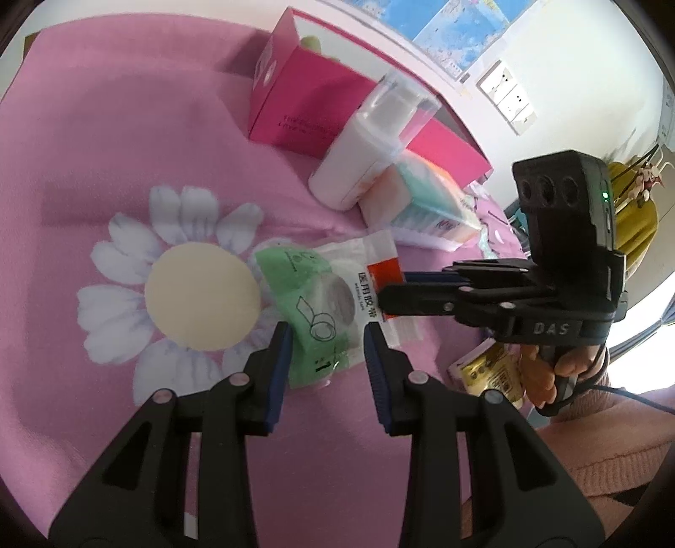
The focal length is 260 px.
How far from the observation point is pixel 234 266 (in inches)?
5.36

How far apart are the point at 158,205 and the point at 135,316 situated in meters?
0.060

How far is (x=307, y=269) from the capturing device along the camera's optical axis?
122 mm

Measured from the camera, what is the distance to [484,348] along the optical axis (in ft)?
0.576

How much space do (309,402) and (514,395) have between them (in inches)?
6.84

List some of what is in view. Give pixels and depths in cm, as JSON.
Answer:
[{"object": "slim medical tape packet", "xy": [329, 295], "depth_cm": 12.3}, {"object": "tissue pack", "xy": [422, 206], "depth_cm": 17.7}]

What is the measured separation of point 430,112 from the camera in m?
0.143

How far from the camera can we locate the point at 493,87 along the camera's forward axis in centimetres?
35.6

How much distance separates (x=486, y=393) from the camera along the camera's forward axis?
64 mm

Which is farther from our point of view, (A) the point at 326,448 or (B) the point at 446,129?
(B) the point at 446,129

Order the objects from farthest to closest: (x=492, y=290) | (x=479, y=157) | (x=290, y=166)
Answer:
(x=479, y=157) → (x=290, y=166) → (x=492, y=290)

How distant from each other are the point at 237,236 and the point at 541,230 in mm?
189

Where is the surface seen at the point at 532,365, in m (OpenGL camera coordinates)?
(0.145, -0.071, -0.130)

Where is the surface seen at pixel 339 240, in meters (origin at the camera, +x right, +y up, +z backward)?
(0.009, 0.017, -0.187)

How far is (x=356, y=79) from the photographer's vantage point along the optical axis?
155 millimetres

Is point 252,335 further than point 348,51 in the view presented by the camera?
No

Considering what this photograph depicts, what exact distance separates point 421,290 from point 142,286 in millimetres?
138

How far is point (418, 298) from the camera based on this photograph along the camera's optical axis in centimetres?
12.2
